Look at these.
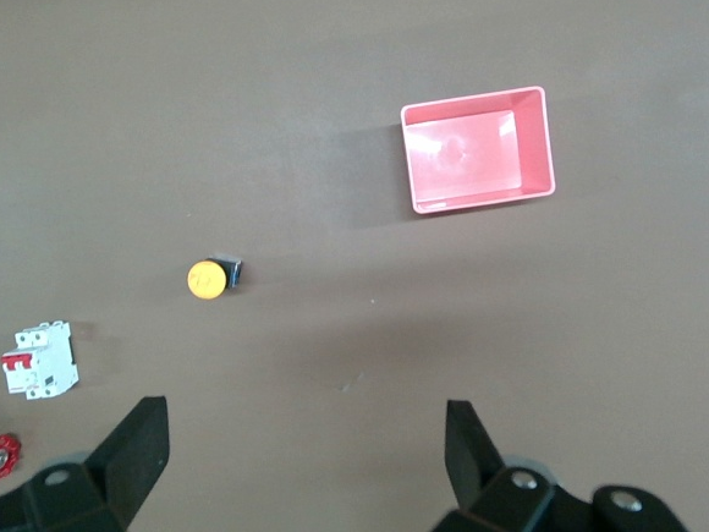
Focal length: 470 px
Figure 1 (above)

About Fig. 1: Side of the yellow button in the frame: left.
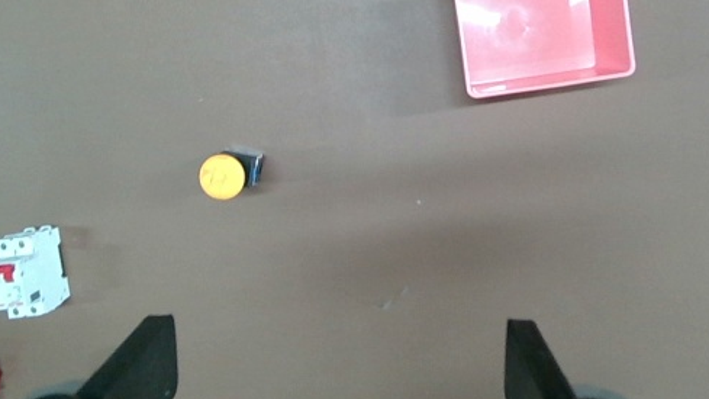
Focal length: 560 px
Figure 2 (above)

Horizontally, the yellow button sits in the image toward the left.
